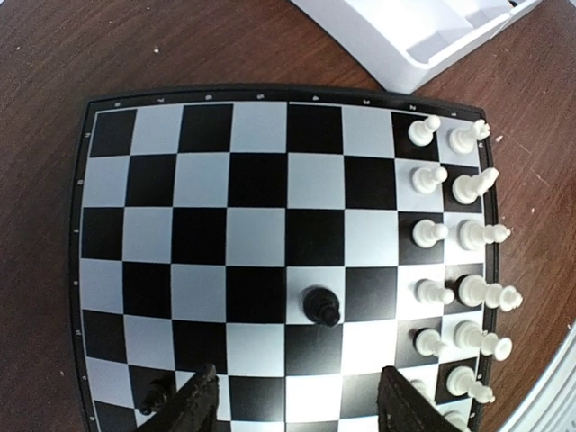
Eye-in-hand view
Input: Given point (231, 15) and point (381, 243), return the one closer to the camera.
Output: Point (381, 243)
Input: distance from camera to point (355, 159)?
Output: About 170 millimeters
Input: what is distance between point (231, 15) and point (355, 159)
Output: About 151 millimeters
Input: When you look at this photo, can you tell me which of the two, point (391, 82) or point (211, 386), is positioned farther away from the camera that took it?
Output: Point (391, 82)
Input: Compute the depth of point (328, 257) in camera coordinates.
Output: About 164 millimeters
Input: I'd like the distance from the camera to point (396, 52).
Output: About 154 millimeters
